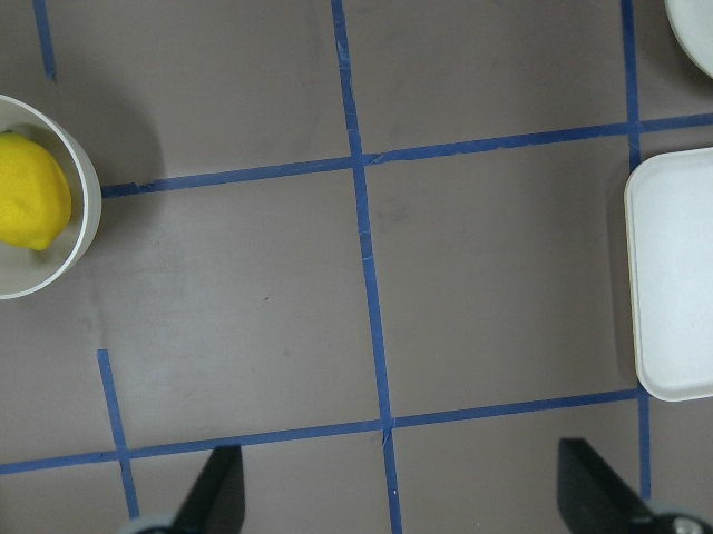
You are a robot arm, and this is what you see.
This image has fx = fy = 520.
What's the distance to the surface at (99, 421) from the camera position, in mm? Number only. 471
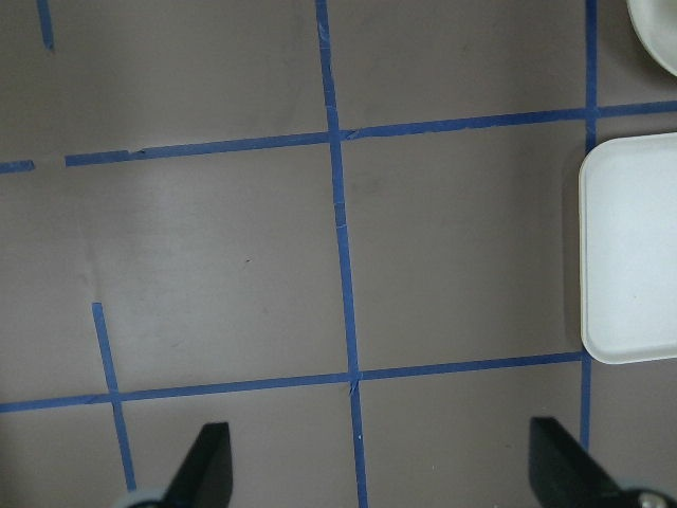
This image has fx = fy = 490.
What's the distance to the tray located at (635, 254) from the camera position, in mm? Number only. 479
